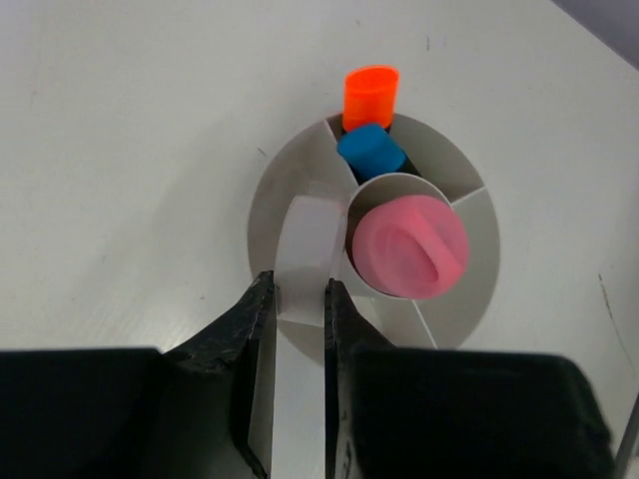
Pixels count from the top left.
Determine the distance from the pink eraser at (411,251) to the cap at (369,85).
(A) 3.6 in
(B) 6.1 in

(A) 3.6 in

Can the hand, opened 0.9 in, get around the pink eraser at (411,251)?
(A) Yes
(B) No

(B) No

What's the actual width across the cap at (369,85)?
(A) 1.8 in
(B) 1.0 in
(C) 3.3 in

(B) 1.0 in

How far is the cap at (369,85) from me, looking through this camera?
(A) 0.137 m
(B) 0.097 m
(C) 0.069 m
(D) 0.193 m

(D) 0.193 m

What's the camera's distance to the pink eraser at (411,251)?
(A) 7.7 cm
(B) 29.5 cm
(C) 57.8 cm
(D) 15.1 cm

(D) 15.1 cm

